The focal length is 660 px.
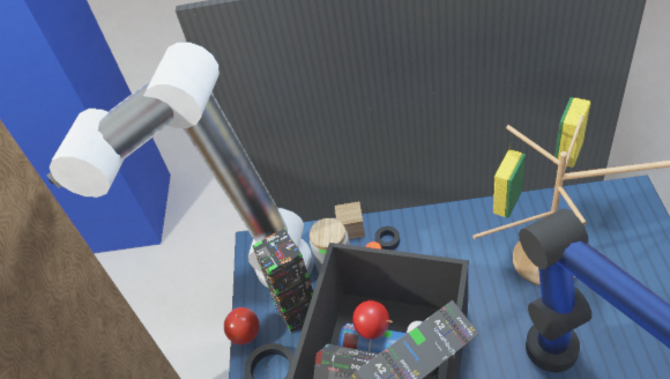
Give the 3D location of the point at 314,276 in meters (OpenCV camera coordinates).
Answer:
(-0.044, 0.187, 1.412)

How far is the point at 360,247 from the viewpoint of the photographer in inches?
48.65

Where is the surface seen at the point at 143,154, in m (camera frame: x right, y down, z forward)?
(-0.750, -0.138, 2.544)

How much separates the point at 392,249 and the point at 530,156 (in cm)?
50.8

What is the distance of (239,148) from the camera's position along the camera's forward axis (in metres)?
1.164

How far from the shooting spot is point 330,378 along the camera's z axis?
1096mm

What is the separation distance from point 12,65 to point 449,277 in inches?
57.45

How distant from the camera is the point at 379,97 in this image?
1508mm

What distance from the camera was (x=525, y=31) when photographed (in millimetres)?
1399

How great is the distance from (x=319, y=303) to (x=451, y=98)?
609 mm

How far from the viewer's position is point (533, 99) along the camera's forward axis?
1.547 m

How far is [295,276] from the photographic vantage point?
1.214 m

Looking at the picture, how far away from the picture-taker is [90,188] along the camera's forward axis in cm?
102.7

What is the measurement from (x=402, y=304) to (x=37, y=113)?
1387 mm
